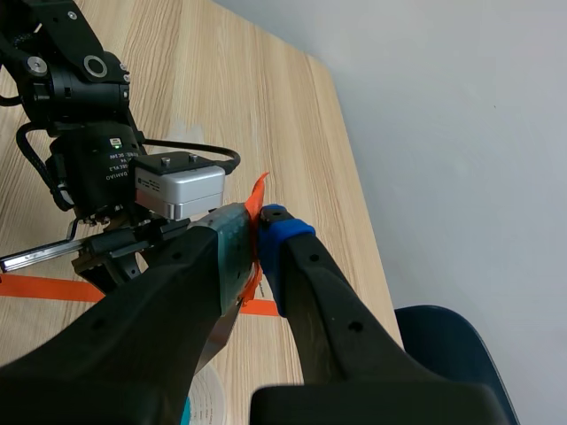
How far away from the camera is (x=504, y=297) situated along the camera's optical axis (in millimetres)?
1126

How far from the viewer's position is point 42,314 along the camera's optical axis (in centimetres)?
31.1

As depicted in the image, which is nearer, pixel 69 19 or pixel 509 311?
pixel 69 19

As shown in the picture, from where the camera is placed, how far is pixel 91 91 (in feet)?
0.766

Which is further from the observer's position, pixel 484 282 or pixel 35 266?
pixel 484 282

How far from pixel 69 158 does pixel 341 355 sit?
235mm

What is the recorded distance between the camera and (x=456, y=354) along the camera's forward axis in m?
0.538

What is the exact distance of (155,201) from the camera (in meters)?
0.207

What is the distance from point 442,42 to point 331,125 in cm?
31.5

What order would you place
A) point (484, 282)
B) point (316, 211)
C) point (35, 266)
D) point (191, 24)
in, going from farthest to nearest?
point (484, 282)
point (191, 24)
point (316, 211)
point (35, 266)

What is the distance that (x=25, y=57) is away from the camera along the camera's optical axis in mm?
211

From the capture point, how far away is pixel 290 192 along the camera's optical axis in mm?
583

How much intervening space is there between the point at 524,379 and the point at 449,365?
3.613 ft

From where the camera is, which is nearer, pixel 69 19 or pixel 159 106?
pixel 69 19

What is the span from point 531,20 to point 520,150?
29.0cm

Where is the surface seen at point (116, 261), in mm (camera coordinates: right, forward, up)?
(-111, 223, -33)

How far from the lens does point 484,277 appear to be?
1110mm

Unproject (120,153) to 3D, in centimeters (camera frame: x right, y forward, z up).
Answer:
(-11.8, 24.1, 3.9)

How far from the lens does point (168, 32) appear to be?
24.07 inches

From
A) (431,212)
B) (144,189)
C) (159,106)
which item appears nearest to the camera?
(144,189)

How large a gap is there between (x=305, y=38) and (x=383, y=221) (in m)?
0.599

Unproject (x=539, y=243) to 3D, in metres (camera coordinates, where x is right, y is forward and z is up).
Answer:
(0.712, 0.970, -0.096)

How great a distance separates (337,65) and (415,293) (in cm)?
84.7
